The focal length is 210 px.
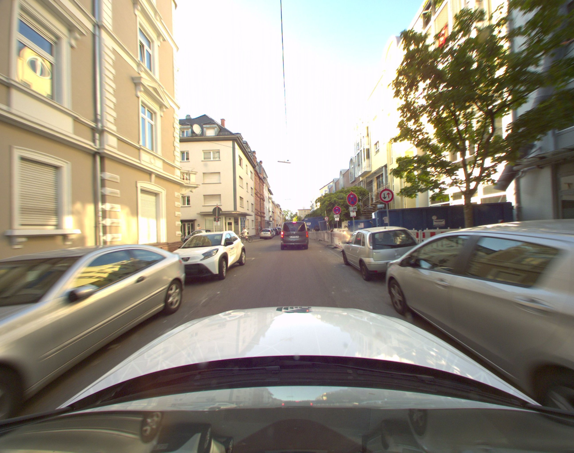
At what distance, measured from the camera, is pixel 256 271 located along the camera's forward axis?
746cm

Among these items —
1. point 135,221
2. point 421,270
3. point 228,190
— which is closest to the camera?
point 421,270

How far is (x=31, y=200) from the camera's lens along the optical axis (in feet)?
18.4

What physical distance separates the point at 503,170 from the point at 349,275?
8.76 meters

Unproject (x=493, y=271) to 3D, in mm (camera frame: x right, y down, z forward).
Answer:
(1990, 446, 2115)

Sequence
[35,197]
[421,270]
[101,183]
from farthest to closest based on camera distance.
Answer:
[101,183], [35,197], [421,270]

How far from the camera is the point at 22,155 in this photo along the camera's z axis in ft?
17.5

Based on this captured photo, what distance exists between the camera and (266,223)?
175ft

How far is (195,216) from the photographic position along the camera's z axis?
26.1 meters

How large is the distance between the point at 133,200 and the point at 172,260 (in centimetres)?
617

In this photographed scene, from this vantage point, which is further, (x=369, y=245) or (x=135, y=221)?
(x=135, y=221)

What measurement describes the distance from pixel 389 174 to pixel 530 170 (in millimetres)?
5818

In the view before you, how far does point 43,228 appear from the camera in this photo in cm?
589

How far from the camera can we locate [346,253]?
799 cm

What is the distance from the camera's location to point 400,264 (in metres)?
3.32

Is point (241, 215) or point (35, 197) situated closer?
point (35, 197)

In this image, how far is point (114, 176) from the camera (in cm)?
780

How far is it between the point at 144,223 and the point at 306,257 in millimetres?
7686

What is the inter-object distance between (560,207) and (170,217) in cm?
1831

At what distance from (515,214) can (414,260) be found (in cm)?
1042

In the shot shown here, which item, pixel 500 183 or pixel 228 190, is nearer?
pixel 500 183

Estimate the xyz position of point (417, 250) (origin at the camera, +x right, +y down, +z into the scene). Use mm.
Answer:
(1917, 376, 3258)

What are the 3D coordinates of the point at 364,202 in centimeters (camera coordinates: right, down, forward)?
(760, -237, 2226)
